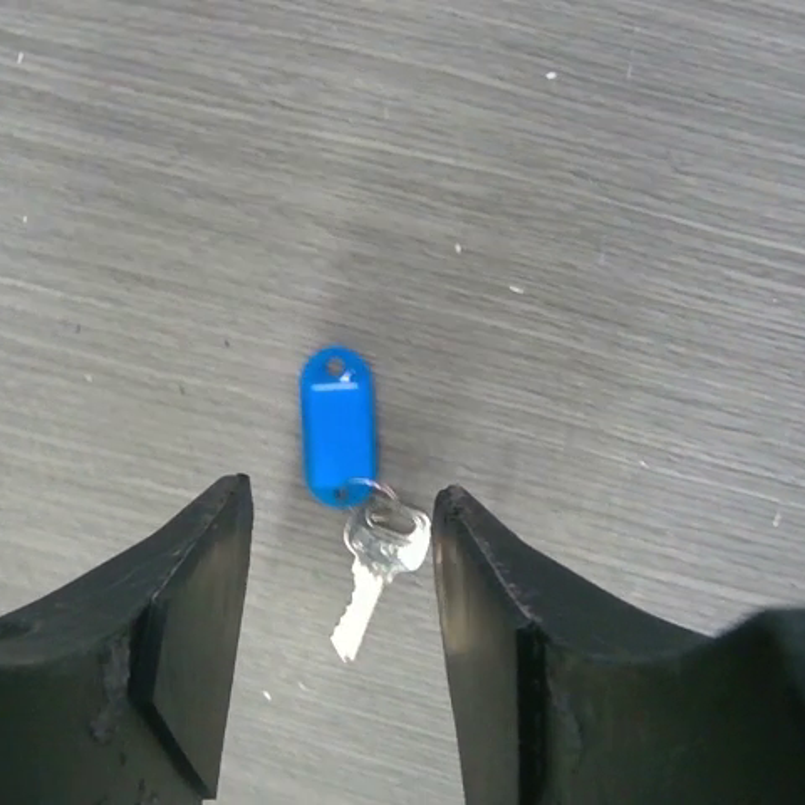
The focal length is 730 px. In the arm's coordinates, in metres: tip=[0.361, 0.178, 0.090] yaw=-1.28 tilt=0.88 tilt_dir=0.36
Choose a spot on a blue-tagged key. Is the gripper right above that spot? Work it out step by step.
Blue-tagged key: at (334, 381)
Where the gripper would land: (363, 471)
Gap right in the picture ~ -0.009 m
Gap up in the picture ~ 0.027 m
Picture right, in the arm's axes = (cos(yaw), sin(yaw)) = (cos(-1.28), sin(-1.28)) = (0.287, -0.958)
Picture up, in the arm's axes = (-sin(yaw), cos(yaw)) = (0.958, 0.287)
Move = gap right * picture right + gap up * picture up = -0.009 * (0.287, -0.958) + 0.027 * (0.958, 0.287) = (0.023, 0.016) m
Goal = tip + move = (0.361, 0.178) + (0.023, 0.016) = (0.384, 0.194) m
Length of the move = sqrt(0.023**2 + 0.016**2) = 0.028 m
Lined up (within 0.02 m)? 0.028 >= 0.02, so no
